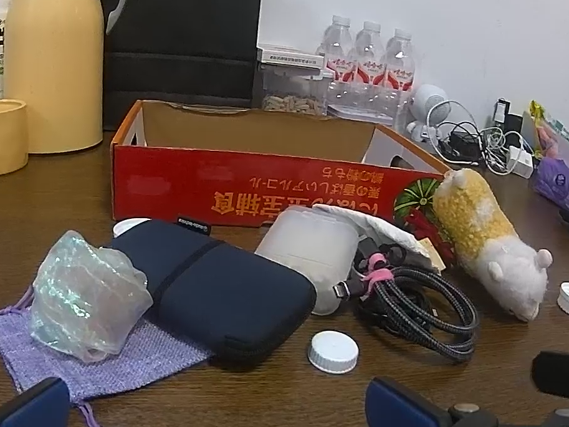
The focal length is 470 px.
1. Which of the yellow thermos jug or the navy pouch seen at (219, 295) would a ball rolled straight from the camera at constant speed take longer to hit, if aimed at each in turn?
the yellow thermos jug
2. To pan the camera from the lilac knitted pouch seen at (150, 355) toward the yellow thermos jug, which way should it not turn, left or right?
right
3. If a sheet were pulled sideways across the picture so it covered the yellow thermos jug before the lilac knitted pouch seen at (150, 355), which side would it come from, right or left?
left
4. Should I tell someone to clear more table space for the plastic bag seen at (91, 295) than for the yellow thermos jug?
no
